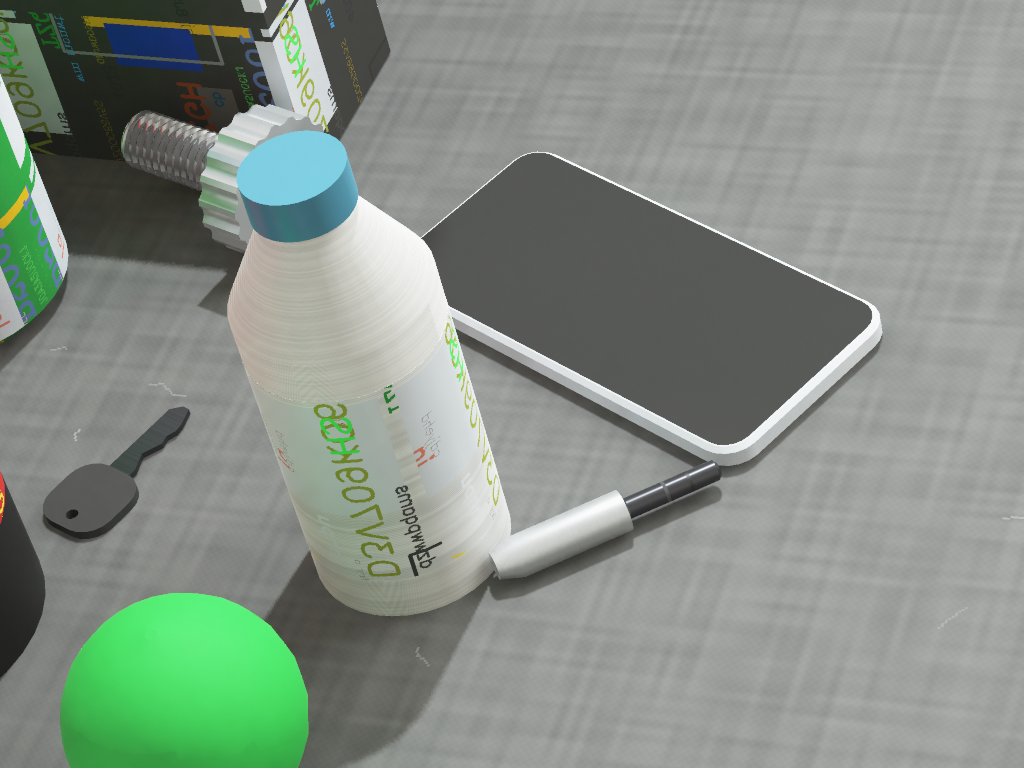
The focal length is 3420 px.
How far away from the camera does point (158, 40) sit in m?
1.107

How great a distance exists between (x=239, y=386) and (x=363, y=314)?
0.534 feet

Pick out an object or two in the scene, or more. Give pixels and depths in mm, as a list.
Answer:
- phone (645,307): 1038 mm
- bottle (362,386): 916 mm

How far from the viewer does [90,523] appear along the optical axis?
1027mm

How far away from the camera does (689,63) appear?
113.3 cm

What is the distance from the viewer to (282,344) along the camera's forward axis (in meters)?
0.911

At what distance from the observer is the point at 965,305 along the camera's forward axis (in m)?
1.022

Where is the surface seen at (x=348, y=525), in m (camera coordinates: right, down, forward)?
(-0.046, 0.039, 0.953)

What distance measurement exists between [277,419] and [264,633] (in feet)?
0.203

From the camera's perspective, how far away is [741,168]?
108.8 cm

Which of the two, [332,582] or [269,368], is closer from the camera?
[269,368]

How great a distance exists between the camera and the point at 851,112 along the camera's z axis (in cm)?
109.7

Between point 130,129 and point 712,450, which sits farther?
point 130,129

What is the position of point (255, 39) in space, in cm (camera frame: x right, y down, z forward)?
(-8.2, -11.0, 109.1)

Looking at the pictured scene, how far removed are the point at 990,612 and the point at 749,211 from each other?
19.1cm

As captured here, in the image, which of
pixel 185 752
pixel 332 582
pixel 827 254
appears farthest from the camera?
pixel 827 254

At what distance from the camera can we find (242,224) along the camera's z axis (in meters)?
1.078

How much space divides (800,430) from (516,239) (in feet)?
0.415
